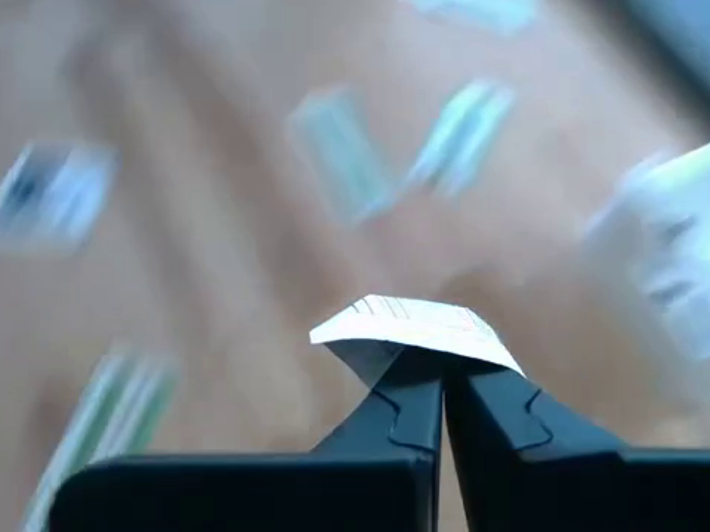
Of the point at (x=360, y=25) and the white packet at (x=414, y=333), which one is farther from the camera?
the point at (x=360, y=25)
Kindly provide the distance between the white packet at (x=414, y=333) and the point at (x=360, y=25). I need it in cm.
32.6 cm
Depth estimate for the point at (x=132, y=390), please. I need it in cm.
24.2 cm
Does the point at (x=373, y=415) lie farther from the camera than the point at (x=478, y=25)? True or false?
false
The point at (x=336, y=206) or the point at (x=401, y=401): which one is farther away from the camera?
the point at (x=336, y=206)
